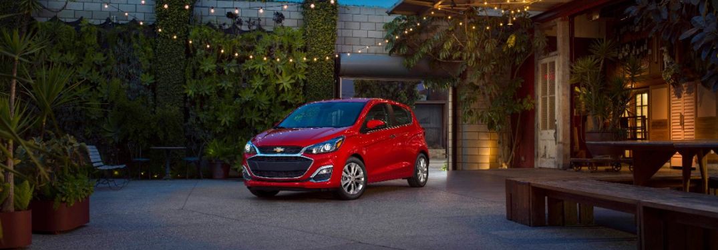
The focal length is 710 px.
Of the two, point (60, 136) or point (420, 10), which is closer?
point (60, 136)

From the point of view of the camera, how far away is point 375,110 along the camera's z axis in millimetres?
11266

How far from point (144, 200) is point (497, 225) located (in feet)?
17.9

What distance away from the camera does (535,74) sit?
17.3 m

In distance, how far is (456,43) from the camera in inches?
670

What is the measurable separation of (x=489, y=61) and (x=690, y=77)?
4.33m

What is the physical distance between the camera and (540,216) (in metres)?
7.30

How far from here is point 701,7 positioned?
915cm

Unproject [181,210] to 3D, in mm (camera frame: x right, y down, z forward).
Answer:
(-2250, 1083, 9039)

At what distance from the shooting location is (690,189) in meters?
7.86

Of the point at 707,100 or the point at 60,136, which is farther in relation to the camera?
the point at 707,100

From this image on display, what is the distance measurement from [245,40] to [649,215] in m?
12.4

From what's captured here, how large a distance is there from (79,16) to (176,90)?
110 inches

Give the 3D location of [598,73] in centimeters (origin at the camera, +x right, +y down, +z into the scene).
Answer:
(510, -111, 1519)

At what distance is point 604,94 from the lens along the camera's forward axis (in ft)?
51.0

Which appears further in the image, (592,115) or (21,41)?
(592,115)

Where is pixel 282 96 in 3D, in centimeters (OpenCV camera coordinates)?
(-174, -66, 1633)

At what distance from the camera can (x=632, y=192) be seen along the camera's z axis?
19.9ft

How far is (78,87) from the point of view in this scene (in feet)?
51.6

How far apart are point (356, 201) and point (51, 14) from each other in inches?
386

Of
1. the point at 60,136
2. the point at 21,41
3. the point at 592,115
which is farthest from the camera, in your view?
the point at 592,115

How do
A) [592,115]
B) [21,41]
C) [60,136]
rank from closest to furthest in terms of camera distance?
1. [21,41]
2. [60,136]
3. [592,115]

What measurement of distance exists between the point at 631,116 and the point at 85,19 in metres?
13.3
